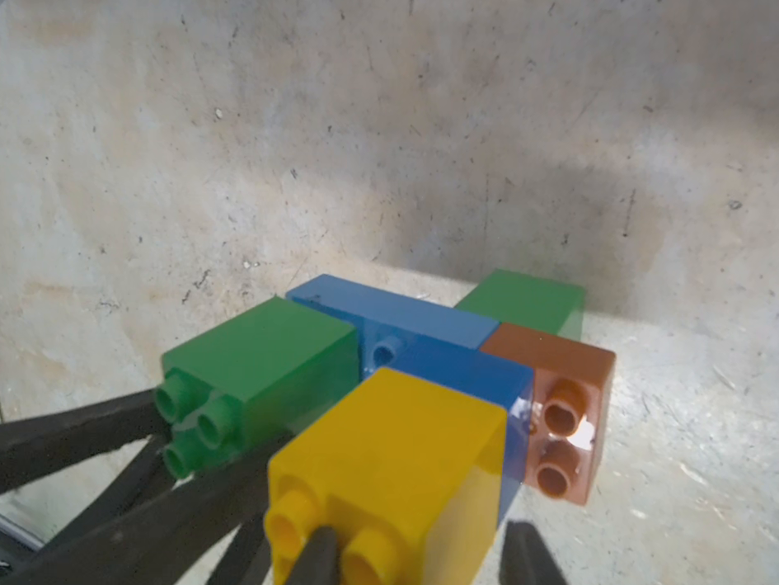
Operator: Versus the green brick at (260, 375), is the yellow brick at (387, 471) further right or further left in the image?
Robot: right
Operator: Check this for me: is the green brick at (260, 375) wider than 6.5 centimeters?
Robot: no
